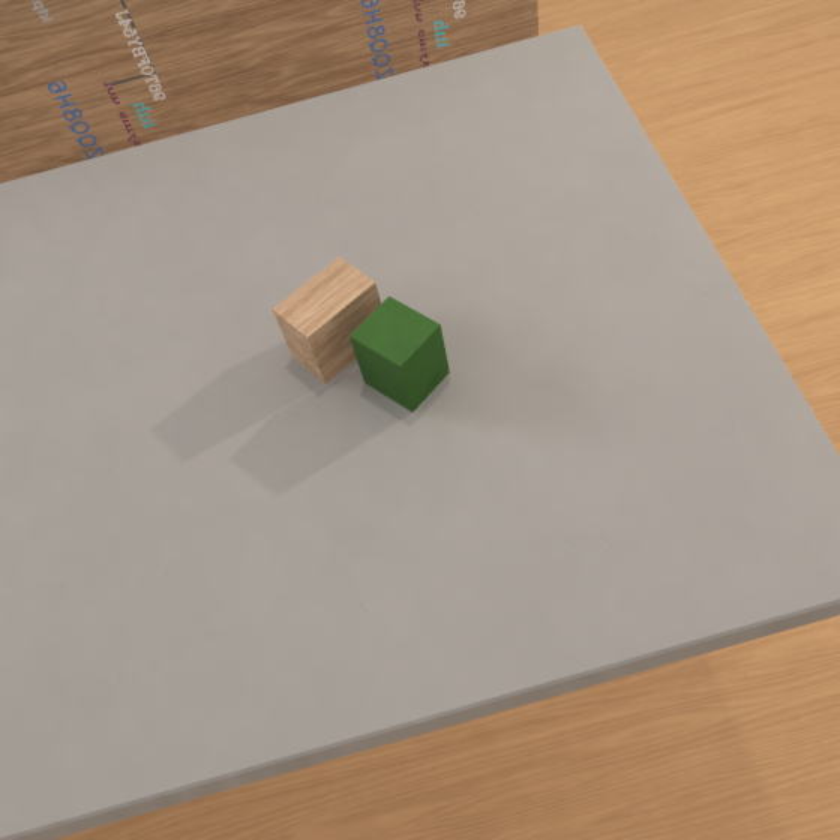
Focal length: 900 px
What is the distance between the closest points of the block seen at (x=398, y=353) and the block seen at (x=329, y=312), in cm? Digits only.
2

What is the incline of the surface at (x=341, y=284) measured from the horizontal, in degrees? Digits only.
0

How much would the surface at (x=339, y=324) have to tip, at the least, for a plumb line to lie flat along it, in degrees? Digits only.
0

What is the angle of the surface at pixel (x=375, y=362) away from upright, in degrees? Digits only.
1

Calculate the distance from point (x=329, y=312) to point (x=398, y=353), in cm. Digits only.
7

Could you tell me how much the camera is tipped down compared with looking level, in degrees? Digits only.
56

